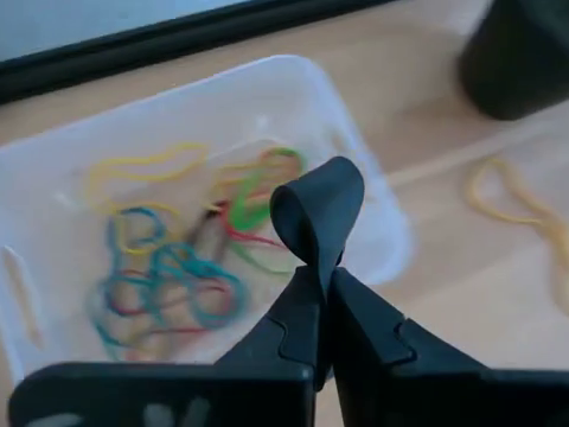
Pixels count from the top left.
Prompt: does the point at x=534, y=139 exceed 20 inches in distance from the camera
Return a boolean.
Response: False

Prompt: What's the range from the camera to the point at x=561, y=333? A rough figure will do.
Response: About 0.29 metres.

